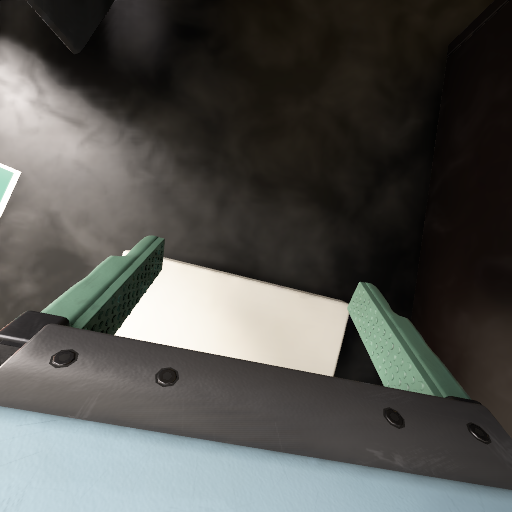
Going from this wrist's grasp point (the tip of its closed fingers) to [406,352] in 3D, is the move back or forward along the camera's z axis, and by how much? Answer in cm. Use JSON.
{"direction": "back", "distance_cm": 4.9}

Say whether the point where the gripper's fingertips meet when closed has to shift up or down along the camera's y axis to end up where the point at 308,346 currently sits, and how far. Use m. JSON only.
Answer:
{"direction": "down", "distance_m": 0.063}

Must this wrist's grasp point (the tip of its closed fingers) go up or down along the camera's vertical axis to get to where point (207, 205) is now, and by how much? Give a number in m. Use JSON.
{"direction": "up", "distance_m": 0.055}

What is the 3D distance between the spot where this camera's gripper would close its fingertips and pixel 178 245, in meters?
0.105

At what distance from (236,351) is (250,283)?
0.056 m

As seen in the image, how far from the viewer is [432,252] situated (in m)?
0.229

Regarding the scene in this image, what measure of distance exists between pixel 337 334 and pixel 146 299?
0.157 meters

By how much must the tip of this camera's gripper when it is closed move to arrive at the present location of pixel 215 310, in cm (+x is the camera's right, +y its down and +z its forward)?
(-3.5, 3.2, 5.9)

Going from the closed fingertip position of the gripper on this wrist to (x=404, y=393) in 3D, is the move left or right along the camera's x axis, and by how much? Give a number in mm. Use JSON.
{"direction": "right", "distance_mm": 34}

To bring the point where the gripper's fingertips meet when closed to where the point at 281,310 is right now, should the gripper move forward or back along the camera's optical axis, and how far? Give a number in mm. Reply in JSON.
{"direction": "forward", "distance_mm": 64}

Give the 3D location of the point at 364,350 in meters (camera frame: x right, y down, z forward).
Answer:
(0.099, 0.086, 0.243)

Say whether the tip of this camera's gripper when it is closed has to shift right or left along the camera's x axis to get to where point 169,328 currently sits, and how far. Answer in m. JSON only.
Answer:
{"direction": "left", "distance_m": 0.071}

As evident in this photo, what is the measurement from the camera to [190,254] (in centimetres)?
22.9

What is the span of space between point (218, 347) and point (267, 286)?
63 mm

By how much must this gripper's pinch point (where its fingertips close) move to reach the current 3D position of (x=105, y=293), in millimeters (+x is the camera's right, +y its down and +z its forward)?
(-56, 2, -59)

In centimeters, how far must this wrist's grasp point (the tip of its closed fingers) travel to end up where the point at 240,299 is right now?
6.7

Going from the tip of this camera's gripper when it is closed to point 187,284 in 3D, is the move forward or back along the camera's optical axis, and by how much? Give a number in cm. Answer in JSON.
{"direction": "forward", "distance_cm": 5.7}

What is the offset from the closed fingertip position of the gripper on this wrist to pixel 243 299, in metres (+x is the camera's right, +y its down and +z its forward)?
(-0.013, 0.024, 0.061)

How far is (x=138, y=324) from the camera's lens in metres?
0.207

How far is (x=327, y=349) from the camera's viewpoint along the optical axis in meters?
0.219
